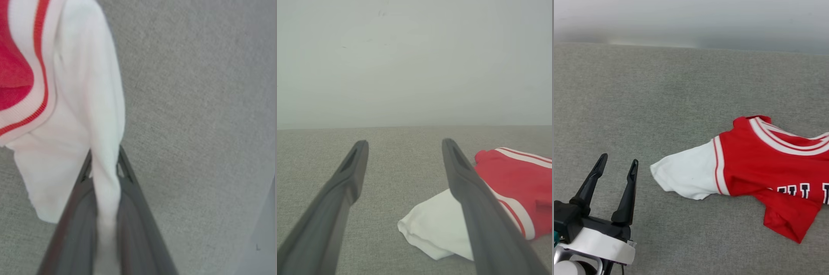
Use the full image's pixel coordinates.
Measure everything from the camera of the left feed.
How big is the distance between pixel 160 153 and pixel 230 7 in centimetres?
16.3

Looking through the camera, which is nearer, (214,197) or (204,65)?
(204,65)

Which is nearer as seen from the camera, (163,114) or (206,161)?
(163,114)

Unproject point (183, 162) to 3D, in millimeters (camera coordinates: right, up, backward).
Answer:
(42, -23, -205)

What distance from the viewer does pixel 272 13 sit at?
0.267 m

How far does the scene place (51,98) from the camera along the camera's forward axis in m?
0.114

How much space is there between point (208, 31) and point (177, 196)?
0.509 ft

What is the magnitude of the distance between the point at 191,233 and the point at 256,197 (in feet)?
0.366

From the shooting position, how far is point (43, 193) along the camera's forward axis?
0.136 metres

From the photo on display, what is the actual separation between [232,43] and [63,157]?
0.201m

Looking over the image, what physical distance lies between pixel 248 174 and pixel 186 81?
0.137 meters

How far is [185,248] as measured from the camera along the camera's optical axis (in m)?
0.220

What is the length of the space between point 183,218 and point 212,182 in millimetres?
47

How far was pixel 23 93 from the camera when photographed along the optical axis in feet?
0.374

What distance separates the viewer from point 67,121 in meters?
0.118

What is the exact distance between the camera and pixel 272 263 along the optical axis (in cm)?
93.2

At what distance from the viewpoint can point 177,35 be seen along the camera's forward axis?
0.188 meters

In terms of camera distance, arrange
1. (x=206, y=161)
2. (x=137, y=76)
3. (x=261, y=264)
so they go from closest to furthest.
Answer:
(x=137, y=76), (x=206, y=161), (x=261, y=264)

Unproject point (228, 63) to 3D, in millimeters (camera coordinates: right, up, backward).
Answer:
(88, 74, -224)

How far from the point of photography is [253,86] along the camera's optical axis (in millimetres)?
250

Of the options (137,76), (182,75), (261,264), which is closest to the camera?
(137,76)

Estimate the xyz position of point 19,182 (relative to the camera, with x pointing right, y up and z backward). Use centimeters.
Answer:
(-7.8, -3.0, -13.2)

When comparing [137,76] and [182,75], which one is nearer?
[137,76]
